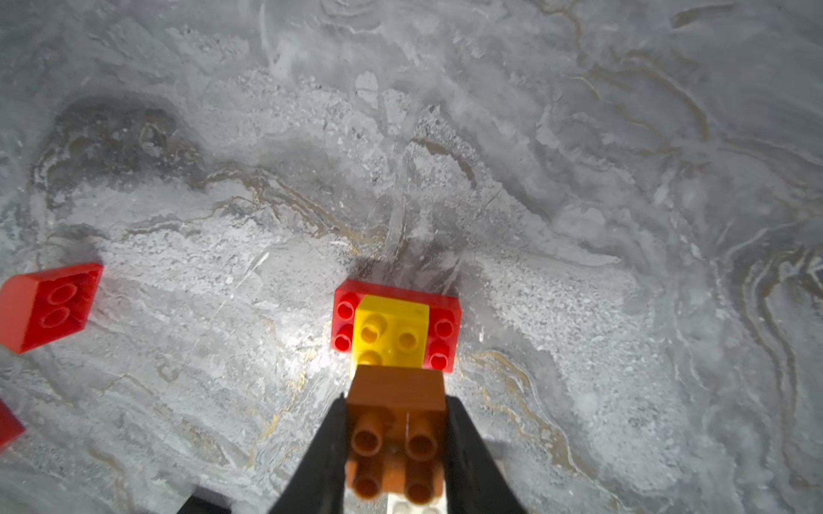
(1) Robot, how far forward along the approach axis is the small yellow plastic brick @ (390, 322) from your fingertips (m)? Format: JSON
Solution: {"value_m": 0.037}
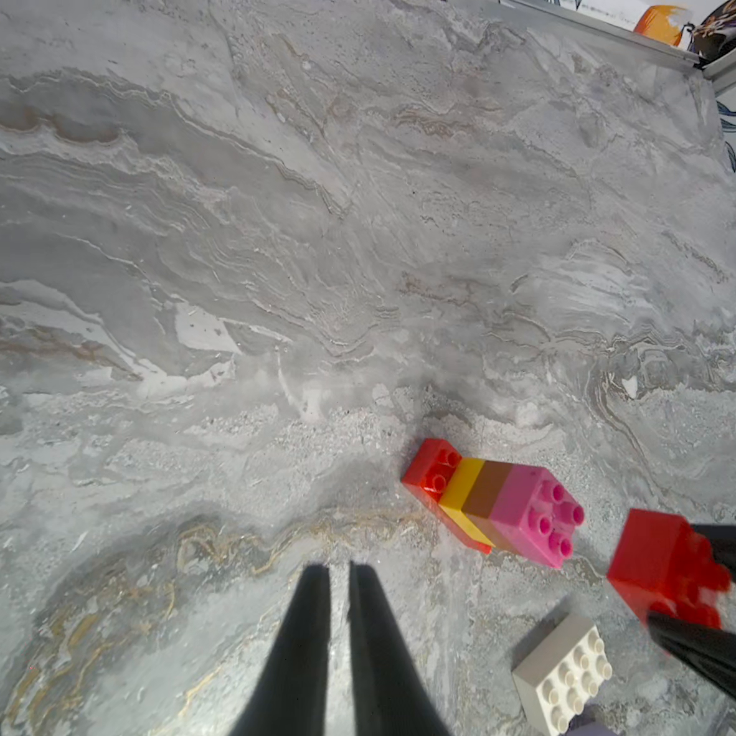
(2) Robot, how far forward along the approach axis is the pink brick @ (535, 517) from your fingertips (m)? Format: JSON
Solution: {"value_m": 0.079}
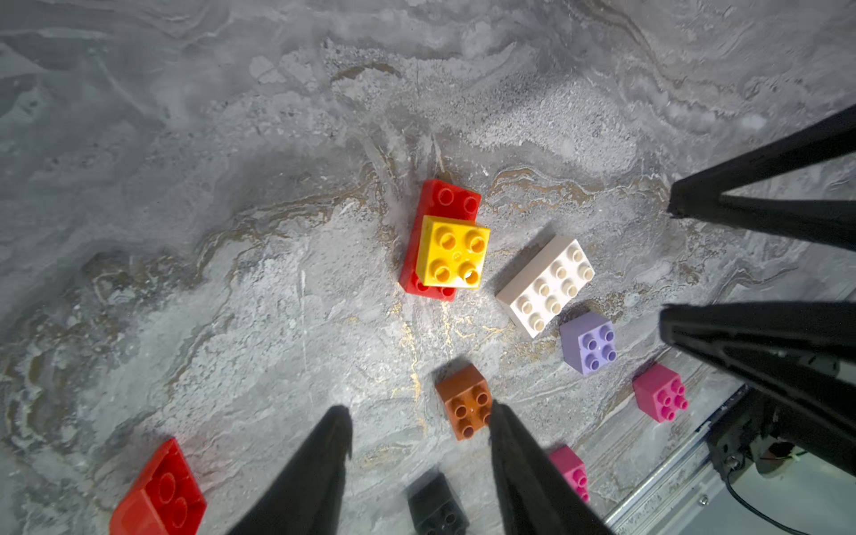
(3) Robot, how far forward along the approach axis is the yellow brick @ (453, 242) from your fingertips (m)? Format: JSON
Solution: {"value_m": 0.077}
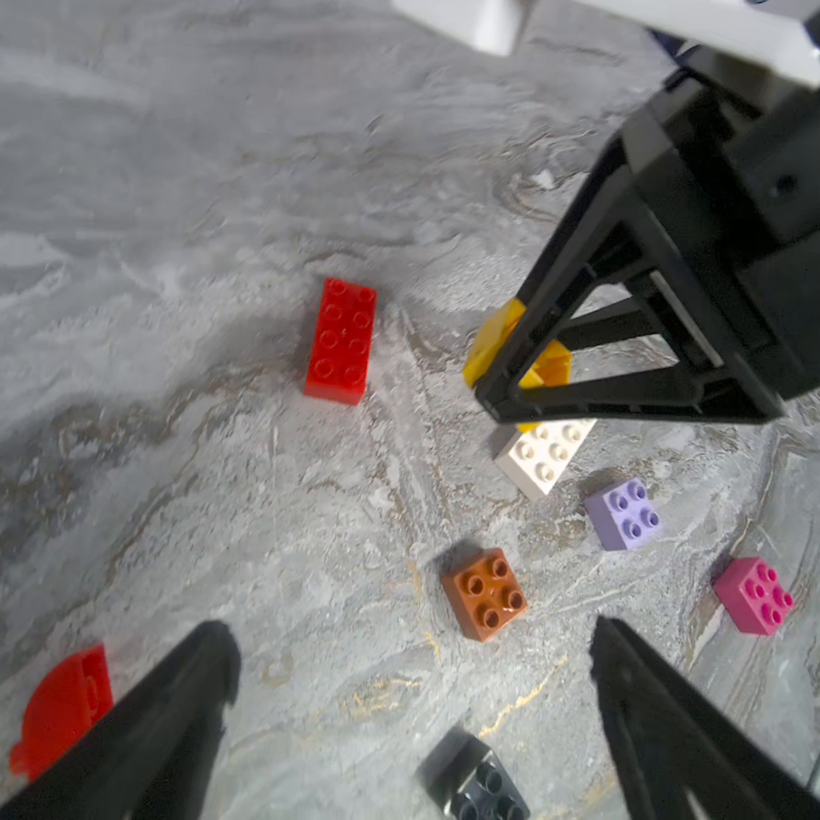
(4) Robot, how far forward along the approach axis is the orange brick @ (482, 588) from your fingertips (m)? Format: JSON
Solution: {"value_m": 0.099}
